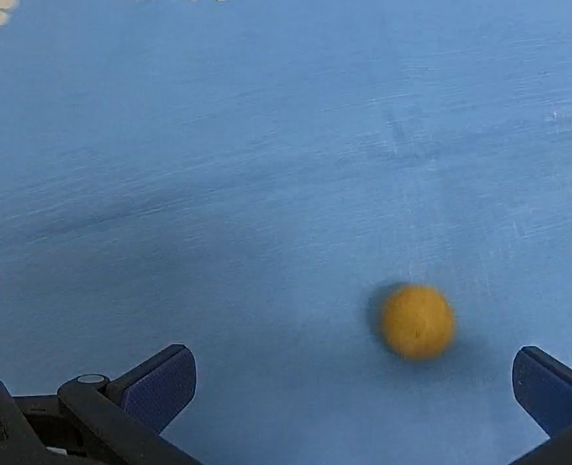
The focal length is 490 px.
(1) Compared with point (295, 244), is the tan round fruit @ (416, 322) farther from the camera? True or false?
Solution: False
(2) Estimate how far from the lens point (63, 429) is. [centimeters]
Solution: 9 centimeters
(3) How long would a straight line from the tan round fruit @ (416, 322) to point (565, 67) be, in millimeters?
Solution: 127 millimeters
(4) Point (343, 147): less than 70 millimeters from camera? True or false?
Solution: False
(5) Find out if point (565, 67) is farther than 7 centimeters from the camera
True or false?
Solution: True
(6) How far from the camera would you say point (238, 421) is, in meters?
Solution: 0.16 meters
